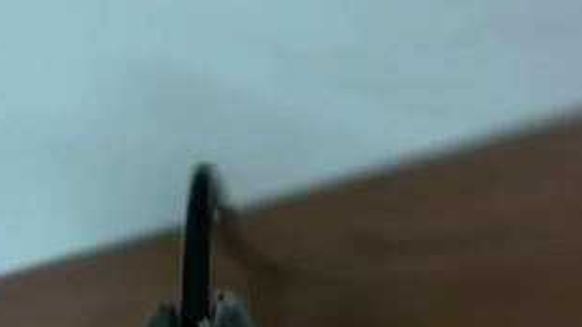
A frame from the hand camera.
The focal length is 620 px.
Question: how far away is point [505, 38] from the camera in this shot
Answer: approximately 56.1 cm

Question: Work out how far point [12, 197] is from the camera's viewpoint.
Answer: approximately 47.0 cm

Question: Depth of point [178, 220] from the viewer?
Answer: approximately 56.8 cm

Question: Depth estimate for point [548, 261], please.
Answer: approximately 56.2 cm

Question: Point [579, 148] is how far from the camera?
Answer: approximately 65.0 cm

